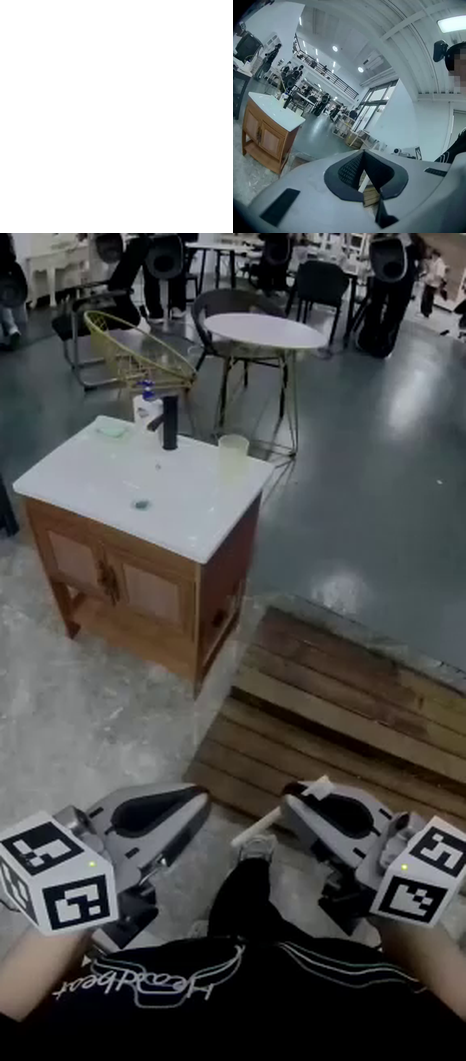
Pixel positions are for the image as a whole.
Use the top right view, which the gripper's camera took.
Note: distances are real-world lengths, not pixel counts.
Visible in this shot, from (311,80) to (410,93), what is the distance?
814.1 cm

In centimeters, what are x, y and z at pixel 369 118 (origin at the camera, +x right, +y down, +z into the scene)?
(106.1, 8.8, 359.5)

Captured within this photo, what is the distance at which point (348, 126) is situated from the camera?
8.794ft

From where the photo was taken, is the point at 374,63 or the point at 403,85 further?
the point at 374,63

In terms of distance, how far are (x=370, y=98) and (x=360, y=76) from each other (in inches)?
125.51

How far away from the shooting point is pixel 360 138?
2.27m

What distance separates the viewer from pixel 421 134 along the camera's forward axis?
39.28 inches

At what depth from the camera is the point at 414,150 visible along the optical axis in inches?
5.41

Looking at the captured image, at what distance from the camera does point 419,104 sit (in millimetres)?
1336

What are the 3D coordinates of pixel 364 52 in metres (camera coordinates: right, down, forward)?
(0.863, -4.667, 3.797)

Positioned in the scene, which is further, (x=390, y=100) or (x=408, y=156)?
(x=390, y=100)

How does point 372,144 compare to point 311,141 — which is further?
point 372,144

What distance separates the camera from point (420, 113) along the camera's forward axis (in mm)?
1218

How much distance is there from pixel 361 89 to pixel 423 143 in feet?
22.69

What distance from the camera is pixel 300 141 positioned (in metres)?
1.12

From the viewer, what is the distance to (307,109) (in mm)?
3677

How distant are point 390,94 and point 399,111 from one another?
1.74 metres
